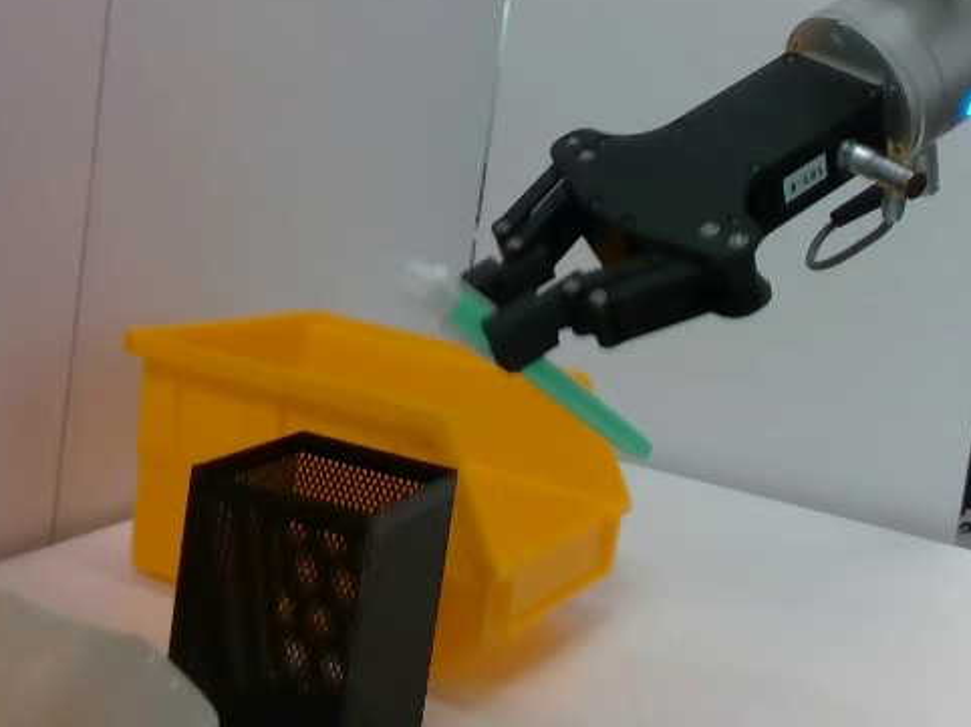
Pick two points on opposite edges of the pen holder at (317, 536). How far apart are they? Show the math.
Actual size ≈ 9.6 cm
Opposite edges: (181, 568), (438, 603)
Size in pixels = sqrt((438 - 181)^2 + (603 - 568)^2) = 259 px
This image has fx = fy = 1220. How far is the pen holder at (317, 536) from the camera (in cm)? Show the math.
Depth = focal length * actual size / size in pixels = 1220 * 9.6 / 259 = 45.2 cm
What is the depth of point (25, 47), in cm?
57.8
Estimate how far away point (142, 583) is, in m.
0.599
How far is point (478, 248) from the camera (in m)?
0.996
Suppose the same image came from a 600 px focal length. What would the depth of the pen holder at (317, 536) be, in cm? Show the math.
Depth = focal length * actual size / size in pixels = 600 * 9.6 / 259 = 22.2 cm
